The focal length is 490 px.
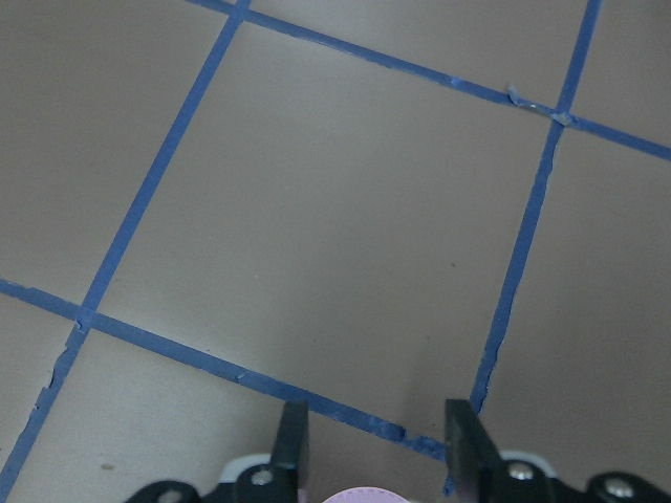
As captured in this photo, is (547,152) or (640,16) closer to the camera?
(547,152)

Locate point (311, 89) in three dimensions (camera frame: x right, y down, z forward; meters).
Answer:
(-0.019, -0.117, 0.346)

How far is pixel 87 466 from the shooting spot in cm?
28.1

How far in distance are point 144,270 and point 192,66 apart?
0.152 m

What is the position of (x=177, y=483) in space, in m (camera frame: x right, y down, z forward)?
(-0.035, 0.051, 0.107)

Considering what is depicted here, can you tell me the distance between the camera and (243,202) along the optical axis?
1.061 ft

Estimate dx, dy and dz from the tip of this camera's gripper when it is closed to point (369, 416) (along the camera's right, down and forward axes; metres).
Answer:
(0.006, 0.040, 0.130)

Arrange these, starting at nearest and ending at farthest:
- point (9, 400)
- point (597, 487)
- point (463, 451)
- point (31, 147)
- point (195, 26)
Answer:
point (597, 487) → point (463, 451) → point (9, 400) → point (31, 147) → point (195, 26)

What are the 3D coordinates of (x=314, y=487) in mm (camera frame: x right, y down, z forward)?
(-14, 135, 280)

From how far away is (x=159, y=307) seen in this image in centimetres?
30.5

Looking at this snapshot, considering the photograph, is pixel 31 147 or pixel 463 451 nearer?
pixel 463 451

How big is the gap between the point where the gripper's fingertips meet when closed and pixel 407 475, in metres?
0.144

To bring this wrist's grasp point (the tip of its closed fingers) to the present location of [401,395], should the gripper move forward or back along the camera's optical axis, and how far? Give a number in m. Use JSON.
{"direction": "forward", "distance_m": 0.134}

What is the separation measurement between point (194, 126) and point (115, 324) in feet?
0.467

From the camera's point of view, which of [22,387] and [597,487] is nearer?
[597,487]

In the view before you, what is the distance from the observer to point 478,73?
35.1cm

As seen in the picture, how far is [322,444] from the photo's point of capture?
286 mm

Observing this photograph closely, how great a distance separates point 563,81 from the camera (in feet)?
1.151

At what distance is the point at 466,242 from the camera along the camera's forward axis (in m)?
0.319

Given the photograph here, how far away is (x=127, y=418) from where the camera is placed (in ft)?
0.944

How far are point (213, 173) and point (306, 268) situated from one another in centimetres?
9.2

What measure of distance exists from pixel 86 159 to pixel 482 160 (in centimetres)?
27.0

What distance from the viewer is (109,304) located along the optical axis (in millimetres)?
305

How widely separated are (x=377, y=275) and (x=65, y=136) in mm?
234

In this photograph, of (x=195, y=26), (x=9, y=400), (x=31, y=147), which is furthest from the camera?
(x=195, y=26)

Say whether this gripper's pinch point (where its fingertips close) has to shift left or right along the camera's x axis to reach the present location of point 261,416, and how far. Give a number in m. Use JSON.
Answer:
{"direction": "left", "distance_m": 0.058}

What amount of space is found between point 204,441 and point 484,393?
170 mm
